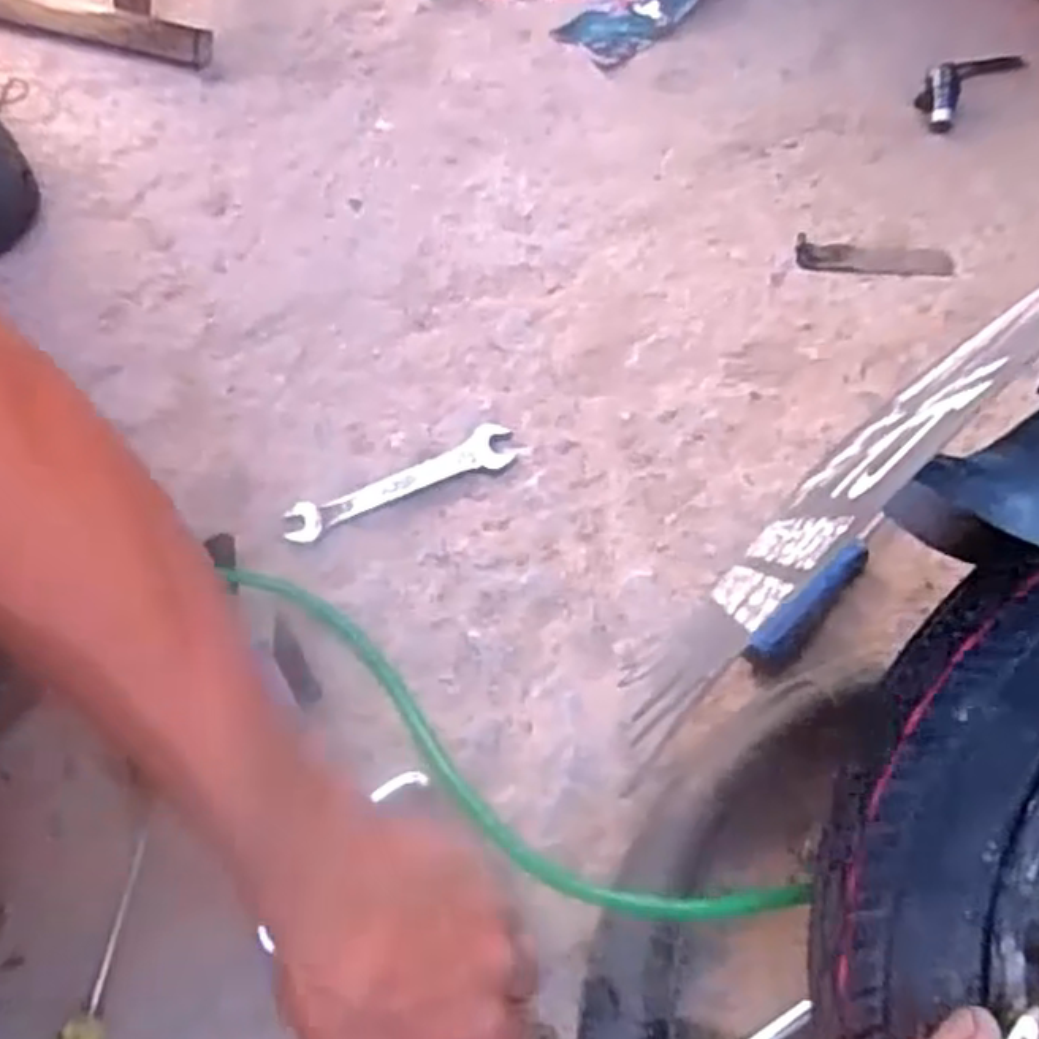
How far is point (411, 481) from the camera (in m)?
0.633
